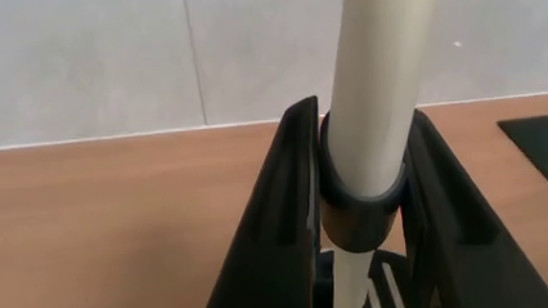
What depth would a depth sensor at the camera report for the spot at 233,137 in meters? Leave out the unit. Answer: 0.695
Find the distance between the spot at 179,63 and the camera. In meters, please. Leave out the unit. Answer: 0.706
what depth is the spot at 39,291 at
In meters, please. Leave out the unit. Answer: 0.497
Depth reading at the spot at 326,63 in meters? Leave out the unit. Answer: 0.724
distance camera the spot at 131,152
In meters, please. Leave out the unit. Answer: 0.674
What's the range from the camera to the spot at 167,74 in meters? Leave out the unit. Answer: 0.716
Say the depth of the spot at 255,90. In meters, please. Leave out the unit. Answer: 0.752
